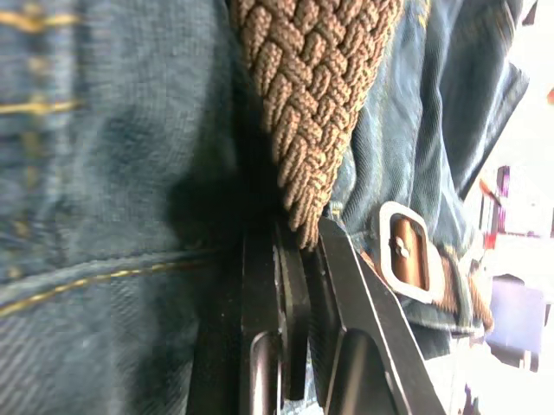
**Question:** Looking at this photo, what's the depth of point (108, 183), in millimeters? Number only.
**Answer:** 63

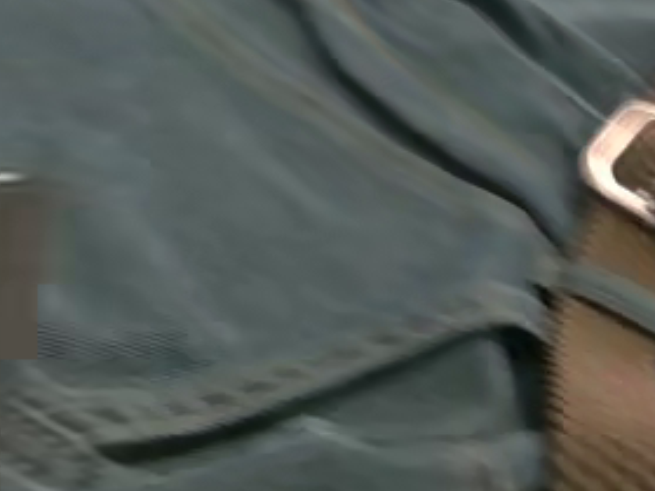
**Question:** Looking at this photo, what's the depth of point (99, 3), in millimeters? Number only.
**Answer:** 235

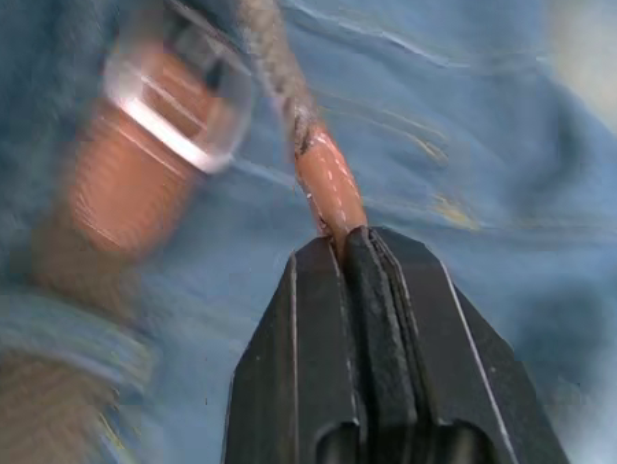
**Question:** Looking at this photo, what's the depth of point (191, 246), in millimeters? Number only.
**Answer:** 156

